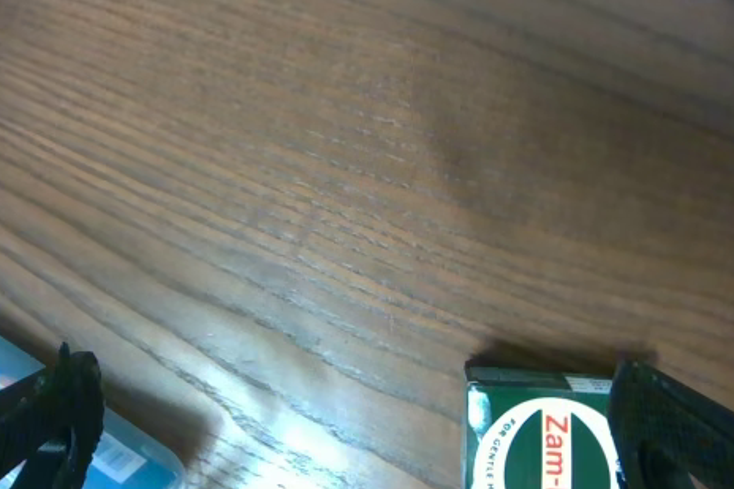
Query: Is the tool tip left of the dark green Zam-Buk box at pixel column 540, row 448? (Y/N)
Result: Y
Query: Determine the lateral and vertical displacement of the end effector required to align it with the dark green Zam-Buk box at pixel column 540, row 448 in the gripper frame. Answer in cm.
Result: 6.5 cm right / 8.1 cm down
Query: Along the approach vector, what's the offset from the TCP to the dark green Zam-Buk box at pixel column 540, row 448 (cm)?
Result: 5.8 cm
